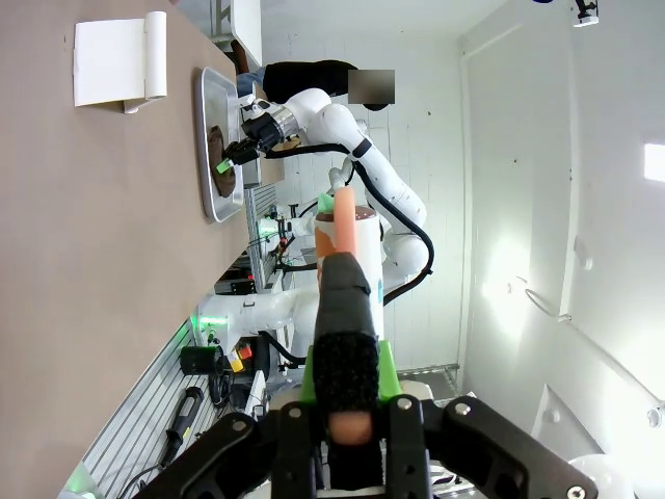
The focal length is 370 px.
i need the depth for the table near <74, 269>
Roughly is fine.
33 centimeters
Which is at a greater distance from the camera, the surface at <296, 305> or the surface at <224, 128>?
the surface at <296, 305>
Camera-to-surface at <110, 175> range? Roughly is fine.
40 centimeters
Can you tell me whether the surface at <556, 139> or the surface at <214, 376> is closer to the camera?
the surface at <214, 376>
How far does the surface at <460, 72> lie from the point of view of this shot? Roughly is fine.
371 centimeters
